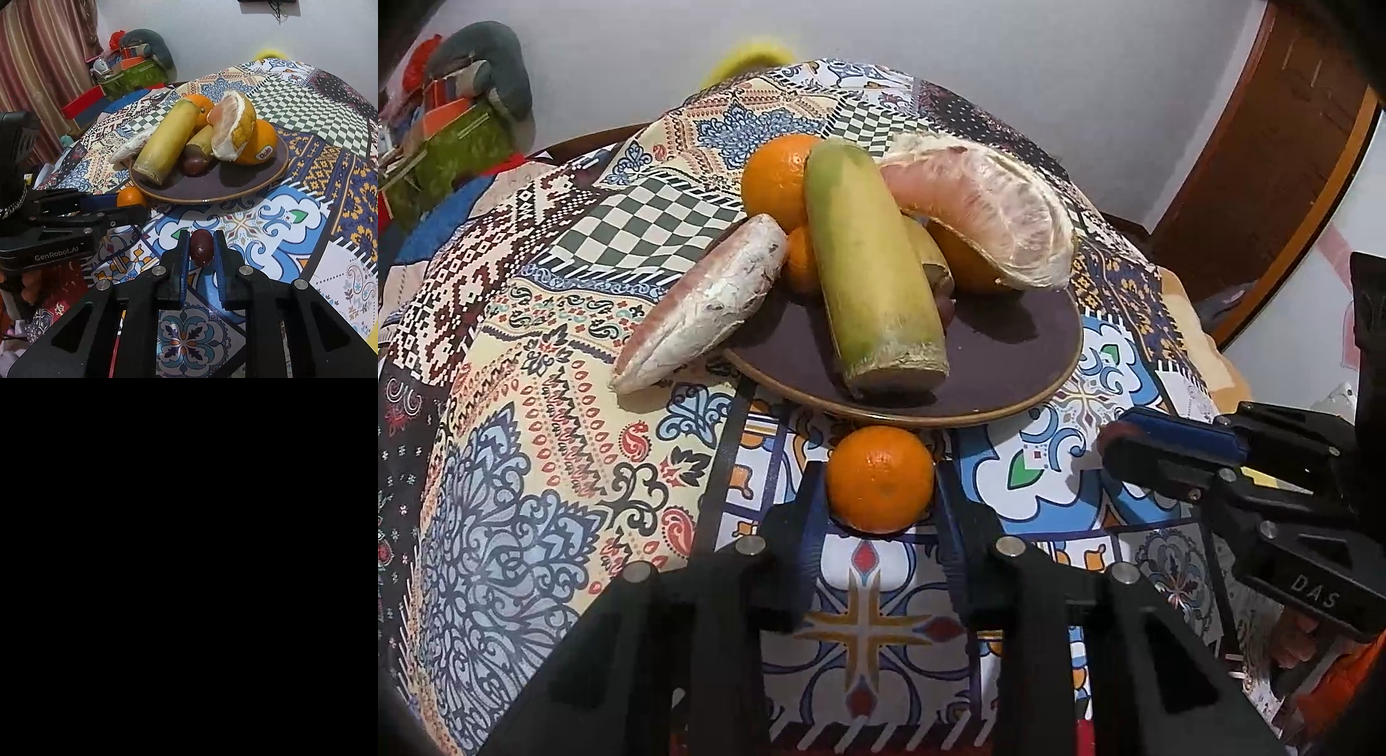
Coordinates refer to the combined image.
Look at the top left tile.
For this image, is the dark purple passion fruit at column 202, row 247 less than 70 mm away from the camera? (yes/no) No
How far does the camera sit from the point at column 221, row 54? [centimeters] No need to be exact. 111 cm
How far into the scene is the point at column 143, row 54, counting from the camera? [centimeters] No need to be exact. 121 cm
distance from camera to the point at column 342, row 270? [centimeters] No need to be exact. 9 cm
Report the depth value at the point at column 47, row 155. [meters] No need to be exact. 1.32 m
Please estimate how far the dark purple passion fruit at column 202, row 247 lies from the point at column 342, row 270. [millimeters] 114 mm
